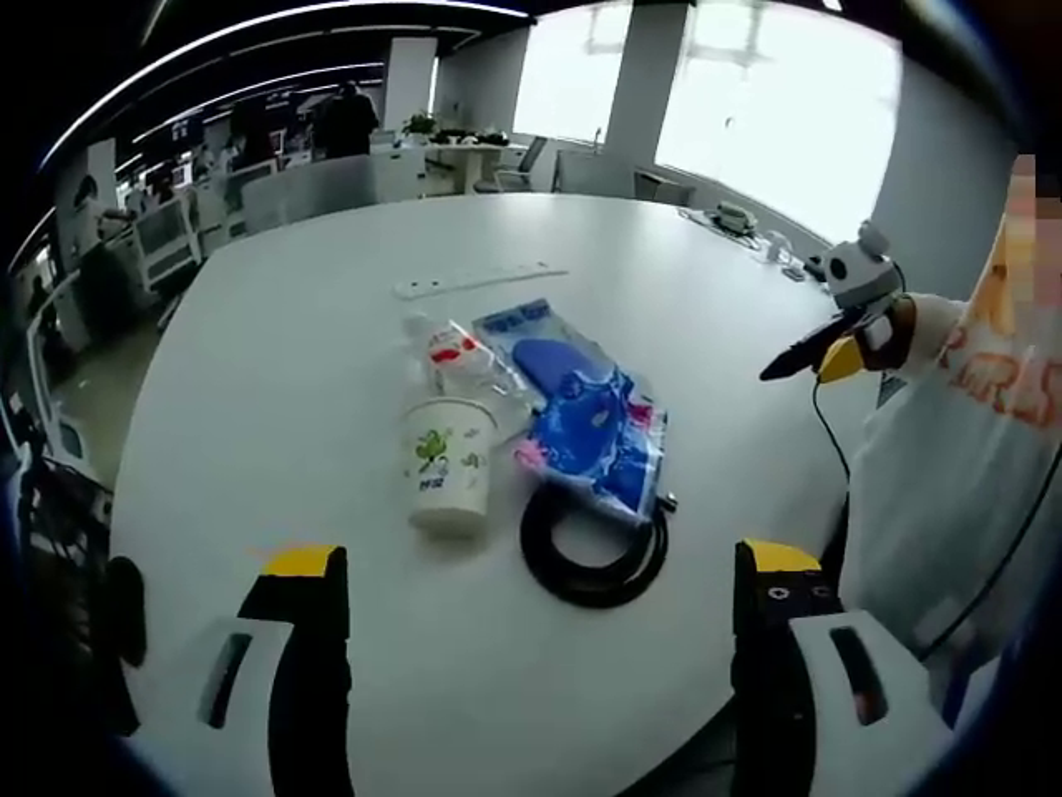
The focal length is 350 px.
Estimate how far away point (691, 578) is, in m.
0.226
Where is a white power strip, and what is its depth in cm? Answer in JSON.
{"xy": [428, 286], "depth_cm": 48.3}
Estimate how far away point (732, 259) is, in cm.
90.7
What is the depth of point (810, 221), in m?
1.574
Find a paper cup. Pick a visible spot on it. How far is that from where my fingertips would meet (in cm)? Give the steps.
Where the fingertips would meet: pixel (534, 529), depth ≈ 12.4 cm
Paper cup: pixel (448, 430), depth ≈ 22.6 cm
Forward = object depth - fingertip depth = 22.6 - 12.4 = 10.2 cm
Right of the fingertips ≈ -5.9 cm
Down from the fingertips ≈ -2.6 cm
Straight-line distance = √(forward² + right² + down²) = √(10.2² + (-5.9)² + (-2.6)²) = 12.1 cm
